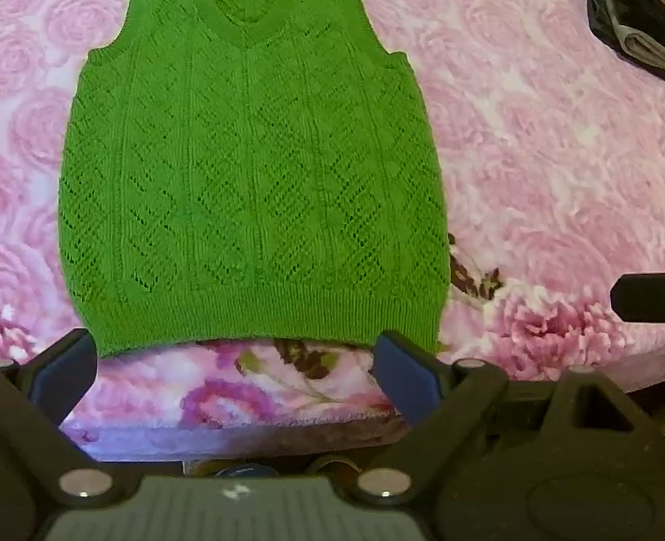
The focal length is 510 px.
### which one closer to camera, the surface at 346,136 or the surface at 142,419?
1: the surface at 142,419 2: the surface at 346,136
1: the surface at 142,419

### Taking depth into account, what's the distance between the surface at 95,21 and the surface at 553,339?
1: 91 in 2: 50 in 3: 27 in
3: 27 in

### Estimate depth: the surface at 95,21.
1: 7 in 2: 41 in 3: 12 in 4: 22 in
4: 22 in

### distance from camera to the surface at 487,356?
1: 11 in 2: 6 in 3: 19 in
3: 19 in

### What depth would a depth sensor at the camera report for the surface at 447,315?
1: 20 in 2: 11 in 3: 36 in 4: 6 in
1: 20 in

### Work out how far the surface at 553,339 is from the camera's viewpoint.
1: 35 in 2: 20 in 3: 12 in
2: 20 in

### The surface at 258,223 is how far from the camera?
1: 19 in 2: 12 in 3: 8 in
1: 19 in

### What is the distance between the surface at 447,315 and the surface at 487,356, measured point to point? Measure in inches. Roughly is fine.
2 in

